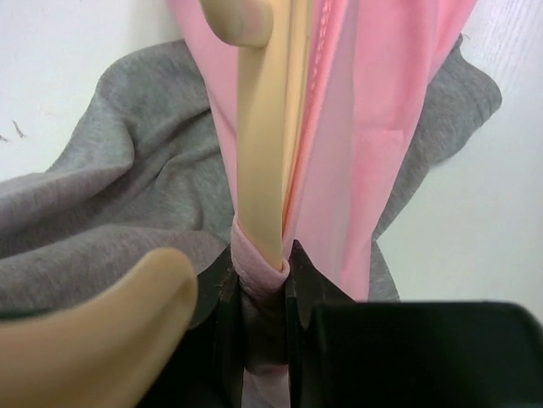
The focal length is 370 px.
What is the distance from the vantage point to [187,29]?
23.7cm

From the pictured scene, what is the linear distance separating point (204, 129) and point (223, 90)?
0.04m

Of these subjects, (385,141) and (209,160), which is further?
(209,160)

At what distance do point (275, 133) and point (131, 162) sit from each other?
7.68 inches

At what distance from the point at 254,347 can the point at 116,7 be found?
0.842 feet

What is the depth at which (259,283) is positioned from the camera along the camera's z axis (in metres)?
0.10

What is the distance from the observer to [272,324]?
109 millimetres

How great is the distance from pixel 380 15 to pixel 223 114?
0.13 meters

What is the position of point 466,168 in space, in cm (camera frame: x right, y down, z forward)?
(14.2, -2.6, 26.1)

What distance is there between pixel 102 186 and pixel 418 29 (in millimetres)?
238

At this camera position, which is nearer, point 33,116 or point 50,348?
point 50,348

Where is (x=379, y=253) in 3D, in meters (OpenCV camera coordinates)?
(0.082, 0.037, 0.277)

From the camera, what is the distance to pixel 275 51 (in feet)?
0.28

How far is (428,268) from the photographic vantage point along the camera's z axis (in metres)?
0.28

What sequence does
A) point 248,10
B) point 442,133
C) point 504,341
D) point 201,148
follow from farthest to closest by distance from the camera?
point 201,148
point 442,133
point 248,10
point 504,341

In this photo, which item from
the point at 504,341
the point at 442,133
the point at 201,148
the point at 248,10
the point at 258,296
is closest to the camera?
the point at 504,341

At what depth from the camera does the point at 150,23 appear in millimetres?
261

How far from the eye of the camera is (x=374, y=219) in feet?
0.86

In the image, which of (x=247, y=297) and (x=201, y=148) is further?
(x=201, y=148)

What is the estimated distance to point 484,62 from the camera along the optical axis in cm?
24.5

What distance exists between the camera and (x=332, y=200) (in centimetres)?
20.6

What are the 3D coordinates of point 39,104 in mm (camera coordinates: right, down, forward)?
(-174, -75, 281)
